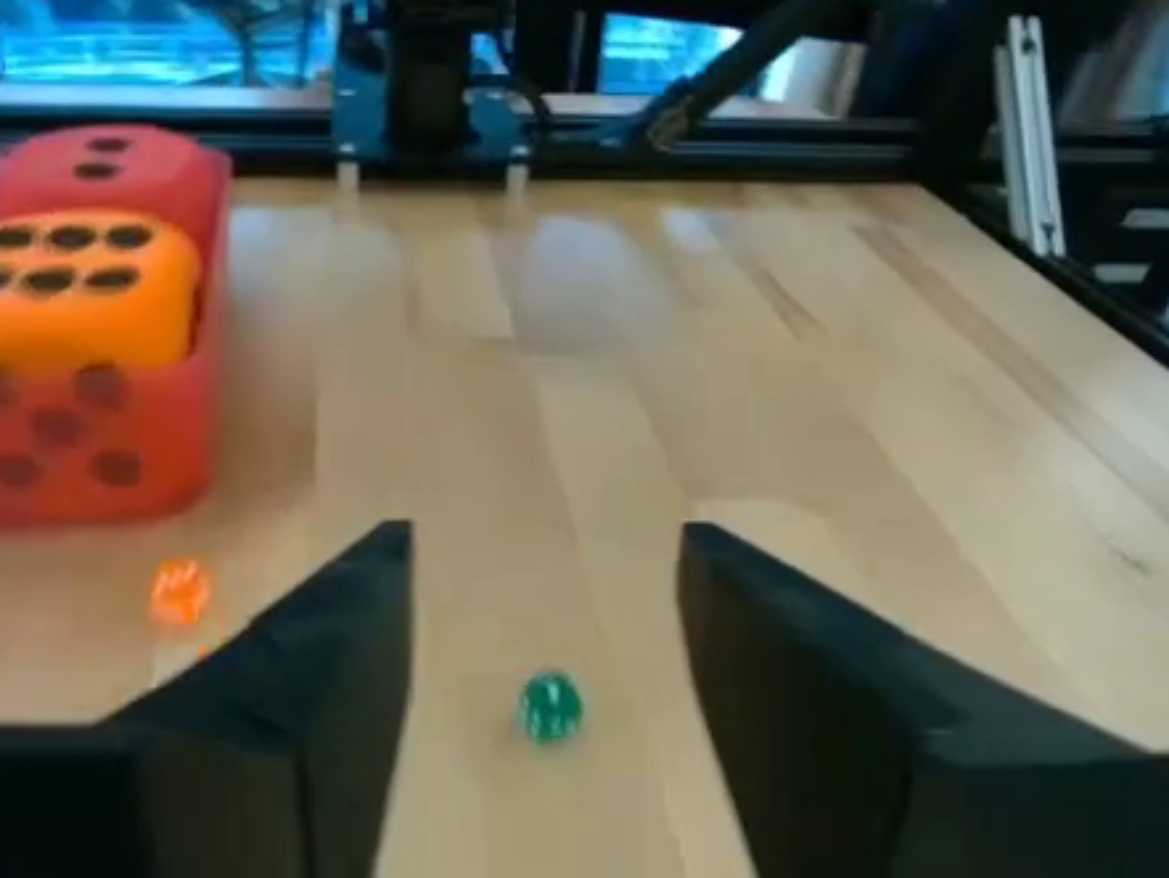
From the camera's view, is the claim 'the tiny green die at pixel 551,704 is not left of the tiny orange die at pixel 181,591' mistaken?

no

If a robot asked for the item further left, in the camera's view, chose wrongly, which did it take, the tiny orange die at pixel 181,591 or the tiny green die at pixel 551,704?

the tiny green die

